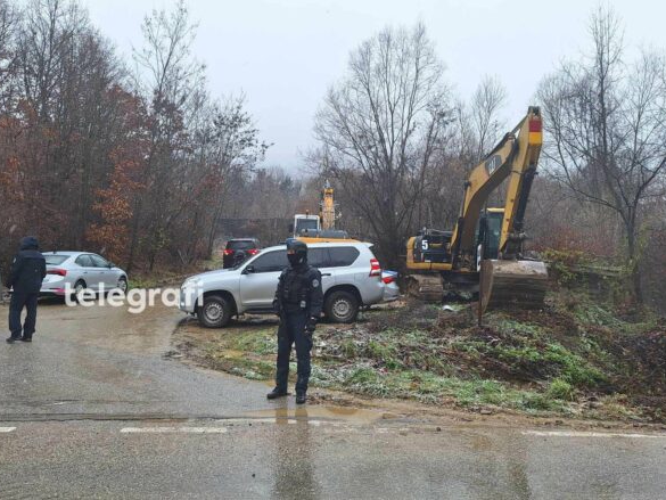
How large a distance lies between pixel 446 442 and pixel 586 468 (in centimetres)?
117

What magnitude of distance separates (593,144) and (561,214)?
11.3 meters

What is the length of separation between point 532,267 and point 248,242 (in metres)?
18.8

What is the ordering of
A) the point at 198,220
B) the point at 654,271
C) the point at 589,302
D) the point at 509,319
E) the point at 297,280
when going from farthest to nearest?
the point at 198,220 > the point at 654,271 > the point at 589,302 > the point at 509,319 > the point at 297,280

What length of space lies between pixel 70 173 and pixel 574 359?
21454mm

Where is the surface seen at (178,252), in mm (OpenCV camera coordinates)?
(-8406, 123, 32348)

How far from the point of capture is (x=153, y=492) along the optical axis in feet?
13.9

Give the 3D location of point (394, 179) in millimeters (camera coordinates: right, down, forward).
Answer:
(2511, -2906, 24996)

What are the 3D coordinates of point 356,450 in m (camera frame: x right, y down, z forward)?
(0.20, 1.75, 5.29)

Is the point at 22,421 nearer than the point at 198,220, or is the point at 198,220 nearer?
the point at 22,421

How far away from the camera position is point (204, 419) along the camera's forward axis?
611 cm

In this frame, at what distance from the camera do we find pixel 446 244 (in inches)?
678

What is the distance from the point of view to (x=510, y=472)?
4.88 metres

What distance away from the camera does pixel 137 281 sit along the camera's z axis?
79.9ft

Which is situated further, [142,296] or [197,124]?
[197,124]

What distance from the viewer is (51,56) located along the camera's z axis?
26113 mm

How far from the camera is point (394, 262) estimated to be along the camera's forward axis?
2526 cm

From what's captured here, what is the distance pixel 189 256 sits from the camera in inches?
1326

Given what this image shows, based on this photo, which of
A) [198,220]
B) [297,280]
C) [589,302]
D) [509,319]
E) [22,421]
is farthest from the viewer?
[198,220]

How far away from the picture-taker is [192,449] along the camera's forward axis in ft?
17.0

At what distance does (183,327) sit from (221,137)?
82.1ft

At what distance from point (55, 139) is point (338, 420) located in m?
22.0
